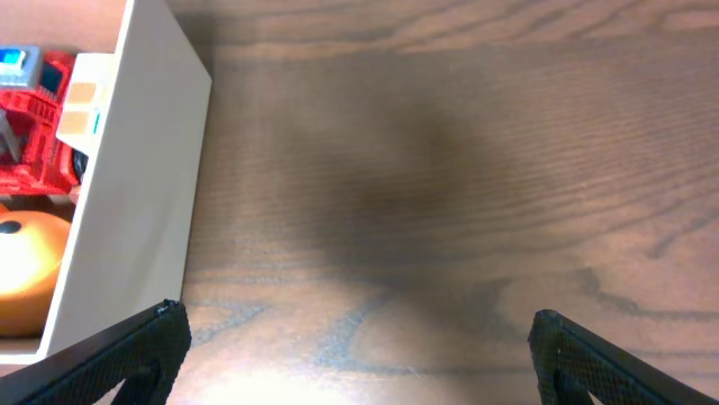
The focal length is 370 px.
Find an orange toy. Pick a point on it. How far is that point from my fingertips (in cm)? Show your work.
Where the fingertips would meet: pixel (355, 335), depth: about 9.5 cm
Orange toy: pixel (34, 231), depth: about 18.1 cm
Ahead = object depth - fingertip depth = 18.1 - 9.5 = 8.6 cm
Right of the fingertips: about -16.1 cm
Down from the fingertips: about -2.0 cm
Distance = sqrt(ahead^2 + right^2 + down^2) = sqrt(8.6^2 + (-16.1)^2 + (-2.0)^2) = 18.4 cm
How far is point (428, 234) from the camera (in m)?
0.245
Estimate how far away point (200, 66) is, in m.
0.256
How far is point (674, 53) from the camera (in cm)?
28.9
